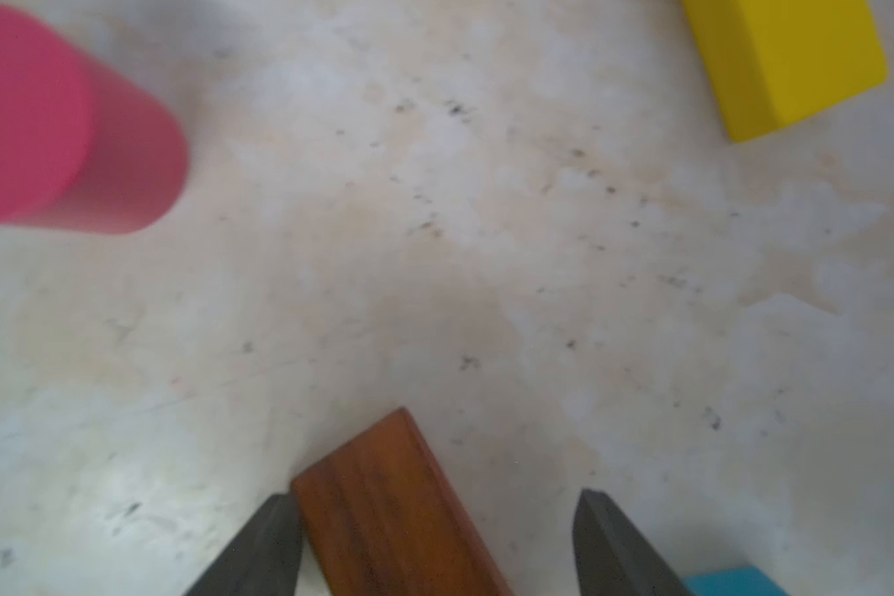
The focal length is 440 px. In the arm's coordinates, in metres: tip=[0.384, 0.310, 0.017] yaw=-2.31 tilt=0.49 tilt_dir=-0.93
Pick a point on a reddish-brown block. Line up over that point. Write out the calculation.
Reddish-brown block: pixel (365, 488)
Going straight down, the gripper lands at: (443, 492)
Gap right in the image ≈ -0.017 m
Gap up in the image ≈ 0.008 m
Image right, in the arm's axes = (cos(yaw), sin(yaw)) = (cos(-2.31), sin(-2.31)) = (-0.674, -0.739)
Image up, in the arm's axes = (-sin(yaw), cos(yaw)) = (0.739, -0.674)
Move = gap right × image right + gap up × image up = -0.017 × (-0.674, -0.739) + 0.008 × (0.739, -0.674) = (0.017, 0.007) m
New position = tip + move = (0.384, 0.310) + (0.017, 0.007) = (0.401, 0.317) m
Length of the move = √(0.017² + 0.007²) = 0.018 m
Already lined up (within 0.02 m)? 0.018 < 0.02, so yes
